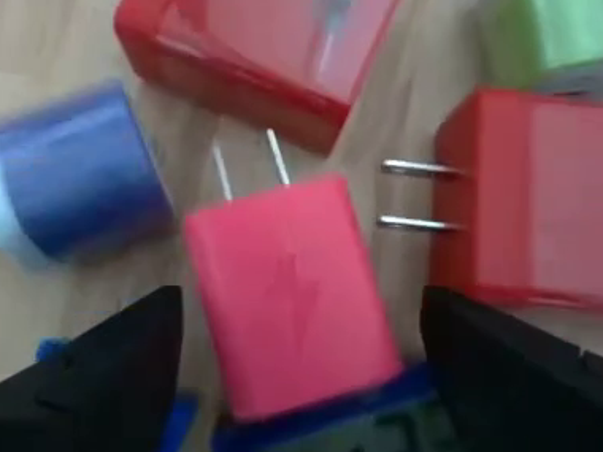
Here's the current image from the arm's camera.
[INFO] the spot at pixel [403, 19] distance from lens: 14cm
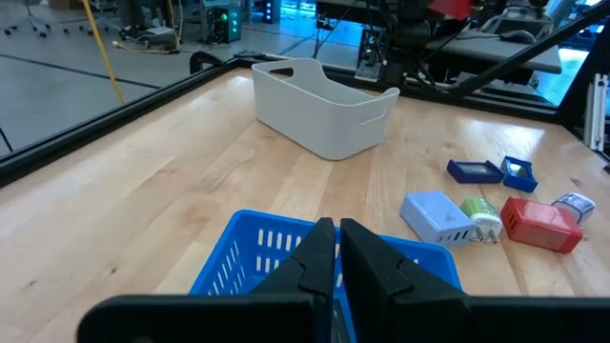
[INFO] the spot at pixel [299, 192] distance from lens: 36cm
